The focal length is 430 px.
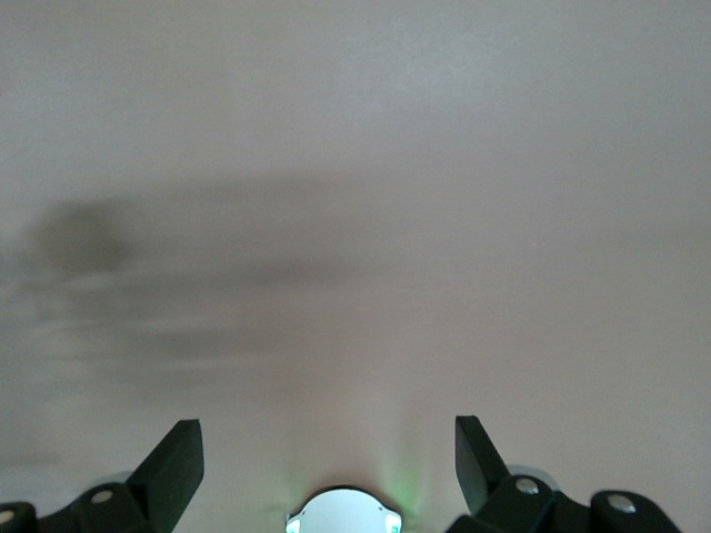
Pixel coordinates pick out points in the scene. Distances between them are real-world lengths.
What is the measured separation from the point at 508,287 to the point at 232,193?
382 millimetres

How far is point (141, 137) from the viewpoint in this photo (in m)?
0.513

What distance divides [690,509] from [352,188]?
78.1 cm

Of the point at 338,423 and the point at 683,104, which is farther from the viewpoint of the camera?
the point at 338,423

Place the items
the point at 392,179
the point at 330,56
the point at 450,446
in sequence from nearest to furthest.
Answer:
the point at 330,56 < the point at 392,179 < the point at 450,446

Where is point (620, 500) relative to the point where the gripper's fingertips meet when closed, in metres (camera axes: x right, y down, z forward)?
(0.069, -0.008, -0.068)

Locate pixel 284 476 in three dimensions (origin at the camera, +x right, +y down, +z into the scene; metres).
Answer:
(-0.118, 0.337, 0.690)

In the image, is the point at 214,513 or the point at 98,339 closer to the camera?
the point at 98,339

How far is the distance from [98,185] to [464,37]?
18.66 inches

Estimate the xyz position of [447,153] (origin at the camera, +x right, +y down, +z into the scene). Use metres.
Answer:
(0.108, -0.140, 0.524)

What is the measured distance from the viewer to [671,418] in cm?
65.8

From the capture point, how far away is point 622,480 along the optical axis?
0.699m

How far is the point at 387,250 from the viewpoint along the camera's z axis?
0.564m

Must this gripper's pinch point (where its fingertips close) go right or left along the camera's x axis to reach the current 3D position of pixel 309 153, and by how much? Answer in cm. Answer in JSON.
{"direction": "left", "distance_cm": 4.9}

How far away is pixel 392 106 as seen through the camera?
1.655 ft

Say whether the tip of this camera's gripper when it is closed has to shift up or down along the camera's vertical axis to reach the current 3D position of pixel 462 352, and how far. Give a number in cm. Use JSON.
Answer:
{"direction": "down", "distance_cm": 6.1}

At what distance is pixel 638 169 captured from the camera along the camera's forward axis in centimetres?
53.1

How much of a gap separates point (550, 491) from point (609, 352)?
1.995ft

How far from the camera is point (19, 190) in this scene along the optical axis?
0.532 meters

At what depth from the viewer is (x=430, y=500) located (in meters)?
0.711

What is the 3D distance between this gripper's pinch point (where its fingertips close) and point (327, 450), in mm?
558

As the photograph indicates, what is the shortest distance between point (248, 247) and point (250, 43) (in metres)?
0.240

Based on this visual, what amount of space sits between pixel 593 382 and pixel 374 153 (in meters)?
0.466

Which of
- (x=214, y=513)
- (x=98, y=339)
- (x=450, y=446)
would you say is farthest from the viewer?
(x=214, y=513)

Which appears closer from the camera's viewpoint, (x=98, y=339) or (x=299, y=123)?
(x=299, y=123)

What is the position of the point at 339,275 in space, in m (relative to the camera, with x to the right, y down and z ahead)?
(-0.025, 0.010, 0.575)

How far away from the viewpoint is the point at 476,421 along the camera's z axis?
0.471 ft
